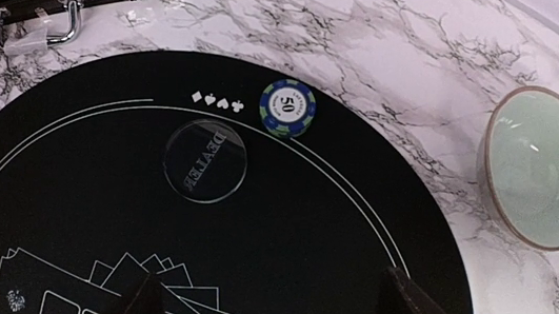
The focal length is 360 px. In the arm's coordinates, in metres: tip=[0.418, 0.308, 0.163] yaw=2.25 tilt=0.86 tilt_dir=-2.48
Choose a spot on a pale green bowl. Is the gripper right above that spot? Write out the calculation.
Pale green bowl: pixel (539, 169)
Going straight down, the gripper lands at: (264, 272)
Offset right in the image ≈ 0.221 m
Offset up in the image ≈ 0.057 m
Image right, in the arm's axes = (cos(yaw), sin(yaw)) = (cos(2.25), sin(2.25)) = (-0.628, 0.778)
Image up, in the arm's axes = (-sin(yaw), cos(yaw)) = (-0.778, -0.628)
Move = offset right × image right + offset up × image up = 0.221 × (-0.628, 0.778) + 0.057 × (-0.778, -0.628) = (-0.183, 0.136) m
Goal = tip + move = (0.418, 0.308) + (-0.183, 0.136) = (0.235, 0.444) m
Distance to move = √((-0.183)² + 0.136²) = 0.228 m
Lined up (within 0.02 m)? 0.228 ≥ 0.02, so no
